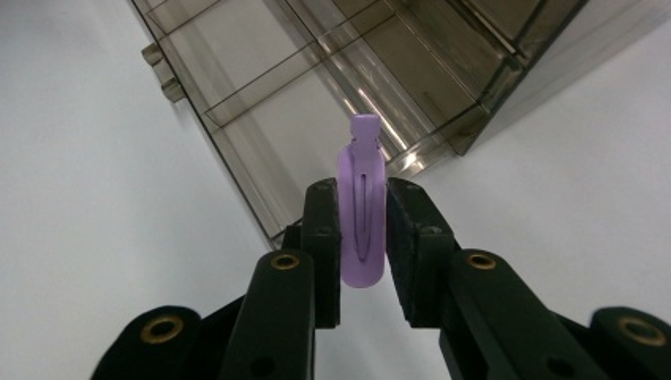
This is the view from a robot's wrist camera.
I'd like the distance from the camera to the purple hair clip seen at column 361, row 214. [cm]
9.5 centimetres.

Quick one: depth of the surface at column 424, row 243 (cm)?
7.4 centimetres.

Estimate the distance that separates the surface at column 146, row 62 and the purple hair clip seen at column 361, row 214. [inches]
6.0 inches.

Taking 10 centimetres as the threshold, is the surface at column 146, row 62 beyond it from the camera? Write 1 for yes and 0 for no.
1

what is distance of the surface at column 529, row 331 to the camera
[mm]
53 millimetres.

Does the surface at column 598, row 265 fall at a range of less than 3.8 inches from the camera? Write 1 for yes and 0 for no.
0

